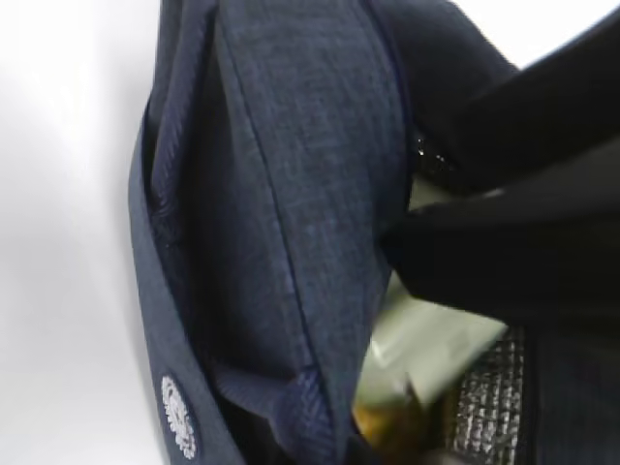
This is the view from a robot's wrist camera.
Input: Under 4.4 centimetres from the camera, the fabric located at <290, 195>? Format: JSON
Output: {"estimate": false}
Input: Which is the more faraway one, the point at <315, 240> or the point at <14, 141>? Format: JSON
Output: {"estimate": "point at <14, 141>"}
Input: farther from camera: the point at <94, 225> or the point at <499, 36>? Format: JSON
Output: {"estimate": "point at <499, 36>"}
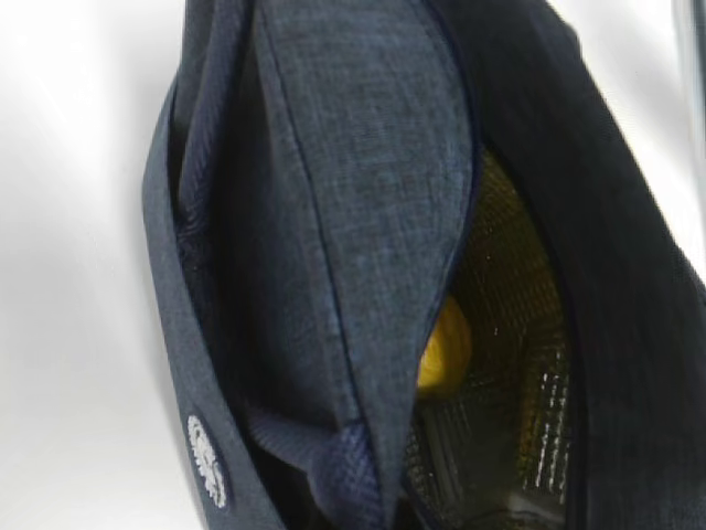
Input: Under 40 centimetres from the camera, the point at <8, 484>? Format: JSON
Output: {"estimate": true}
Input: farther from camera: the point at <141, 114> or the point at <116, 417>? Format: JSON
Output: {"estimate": "point at <141, 114>"}
